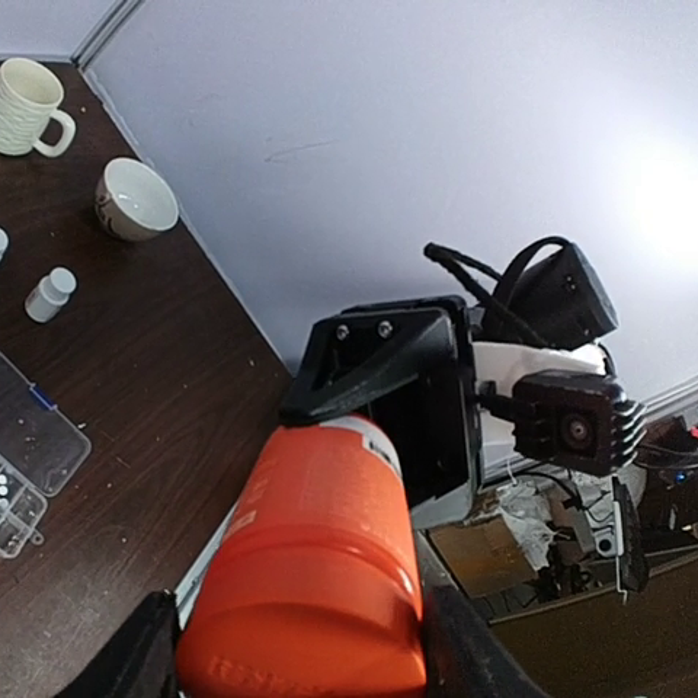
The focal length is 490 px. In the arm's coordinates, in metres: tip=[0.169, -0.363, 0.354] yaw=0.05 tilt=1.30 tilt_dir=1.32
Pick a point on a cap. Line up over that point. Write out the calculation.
Cap: pixel (303, 639)
Spot straight below the gripper: (299, 617)
Error right in the picture ≈ -0.012 m
Error up in the picture ≈ -0.008 m
Picture right, in the arm's axes = (cos(yaw), sin(yaw)) = (cos(0.05), sin(0.05)) = (0.999, 0.050)
Picture up, in the arm's axes = (-sin(yaw), cos(yaw)) = (-0.050, 0.999)
Move = error right × picture right + error up × picture up = -0.012 × (0.999, 0.050) + (-0.008) × (-0.050, 0.999) = (-0.012, -0.009) m
Goal = tip + move = (0.169, -0.363) + (-0.012, -0.009) = (0.157, -0.372) m
Length of the move = √((-0.012)² + (-0.009)²) = 0.015 m
Lined up before the move (within 0.02 m)? 0.015 < 0.02, so yes
